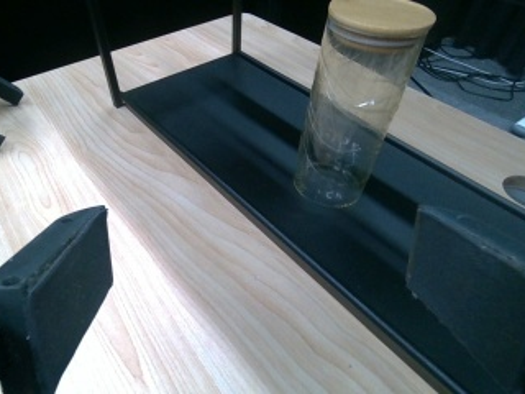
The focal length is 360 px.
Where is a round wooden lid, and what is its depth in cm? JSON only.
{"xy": [394, 20], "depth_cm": 21.9}
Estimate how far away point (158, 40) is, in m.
0.597
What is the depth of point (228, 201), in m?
0.345
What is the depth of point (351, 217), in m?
0.313
